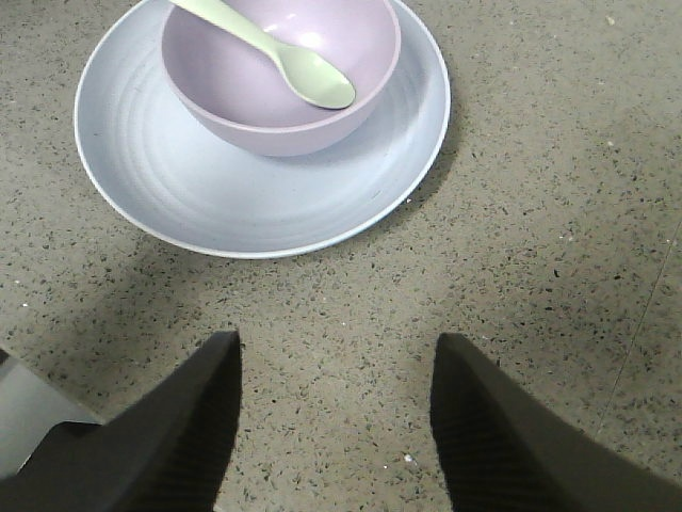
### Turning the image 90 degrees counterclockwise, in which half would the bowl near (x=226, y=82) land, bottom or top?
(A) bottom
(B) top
A

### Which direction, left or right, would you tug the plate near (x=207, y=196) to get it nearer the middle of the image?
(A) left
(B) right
B

